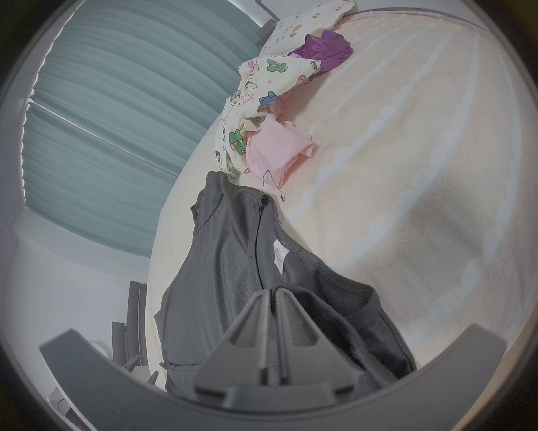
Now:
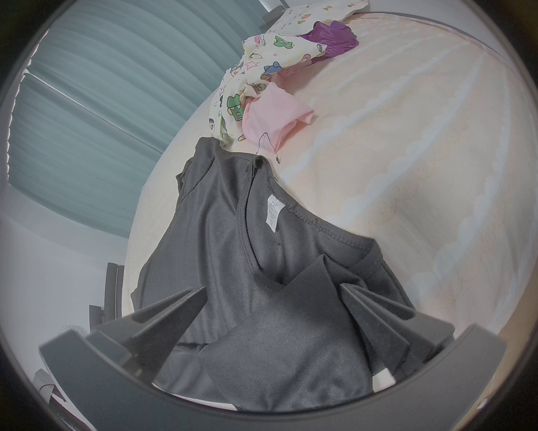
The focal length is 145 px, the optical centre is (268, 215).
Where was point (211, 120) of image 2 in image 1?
[217, 153]
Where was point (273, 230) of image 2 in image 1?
[280, 271]
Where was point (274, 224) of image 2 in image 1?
[280, 267]
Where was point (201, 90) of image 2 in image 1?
[204, 111]
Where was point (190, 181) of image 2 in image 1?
[203, 213]
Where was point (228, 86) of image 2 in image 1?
[229, 118]
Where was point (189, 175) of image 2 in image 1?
[202, 207]
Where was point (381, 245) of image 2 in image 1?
[381, 293]
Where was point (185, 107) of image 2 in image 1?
[191, 128]
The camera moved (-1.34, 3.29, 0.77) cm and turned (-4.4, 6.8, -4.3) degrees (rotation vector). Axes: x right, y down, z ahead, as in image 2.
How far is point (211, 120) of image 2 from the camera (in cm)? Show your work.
In image 1: (217, 153)
Lens distortion: too large to triangulate
Depth ≈ 26.2 cm
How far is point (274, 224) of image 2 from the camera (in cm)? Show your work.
In image 1: (280, 267)
Lens distortion: small
Without the rotation = (280, 267) rotated by (4.4, -6.8, 4.3) degrees = (259, 255)
Shift in y = 255 − 224 = 31 px
Pixels from centre = 255 − 215 = 40 px
Depth = (focal length × move down − pixels from centre × move ahead) / shift = (145 × 3.29 − 40 × 0.77) / 31 = (477.05 − 30.8) / 31 = 446.25 / 31 = 14.4 cm
